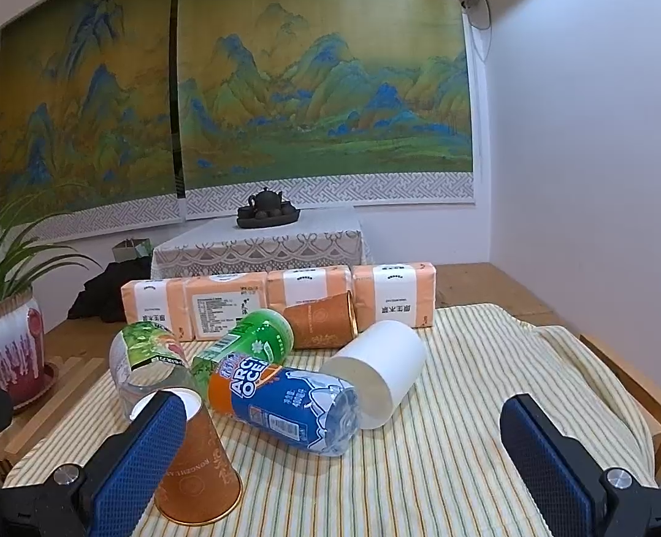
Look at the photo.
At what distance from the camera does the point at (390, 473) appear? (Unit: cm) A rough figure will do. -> 26
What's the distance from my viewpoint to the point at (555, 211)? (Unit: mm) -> 1197
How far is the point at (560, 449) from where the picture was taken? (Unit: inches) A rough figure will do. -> 3
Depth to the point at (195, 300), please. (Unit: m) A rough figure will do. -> 0.49
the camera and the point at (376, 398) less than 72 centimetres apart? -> Yes
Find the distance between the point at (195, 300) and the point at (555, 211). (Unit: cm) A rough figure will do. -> 125
